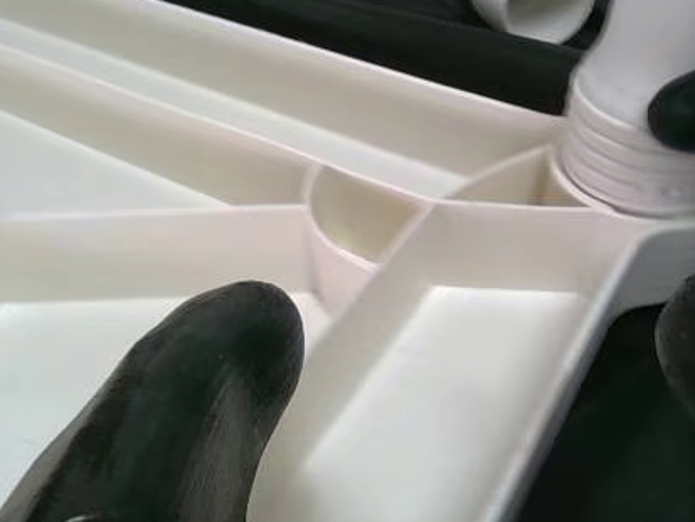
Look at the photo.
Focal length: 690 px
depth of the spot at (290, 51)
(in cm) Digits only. 23.9
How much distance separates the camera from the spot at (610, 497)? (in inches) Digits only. 5.5
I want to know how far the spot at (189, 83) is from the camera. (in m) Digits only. 0.266
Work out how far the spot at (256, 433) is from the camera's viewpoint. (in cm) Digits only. 8.4
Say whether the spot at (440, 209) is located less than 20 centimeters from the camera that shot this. yes
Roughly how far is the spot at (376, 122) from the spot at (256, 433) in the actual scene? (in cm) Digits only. 16.2
